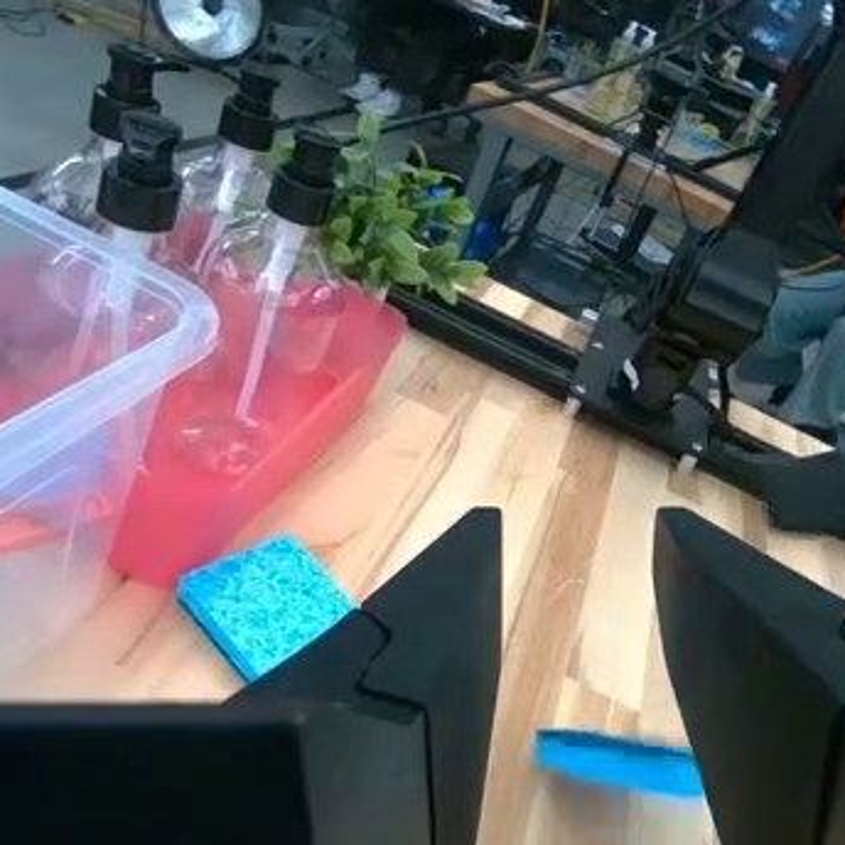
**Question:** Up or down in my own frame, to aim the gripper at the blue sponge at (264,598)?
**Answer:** Down.

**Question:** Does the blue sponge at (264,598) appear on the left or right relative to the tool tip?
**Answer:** Left.

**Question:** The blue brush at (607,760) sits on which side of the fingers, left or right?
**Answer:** Right.

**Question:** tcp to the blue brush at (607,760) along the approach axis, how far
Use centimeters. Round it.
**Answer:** 18 cm.

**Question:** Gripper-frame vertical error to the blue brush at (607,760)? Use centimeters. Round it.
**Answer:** Down 21 cm.

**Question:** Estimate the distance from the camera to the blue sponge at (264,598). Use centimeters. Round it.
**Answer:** 37 cm.

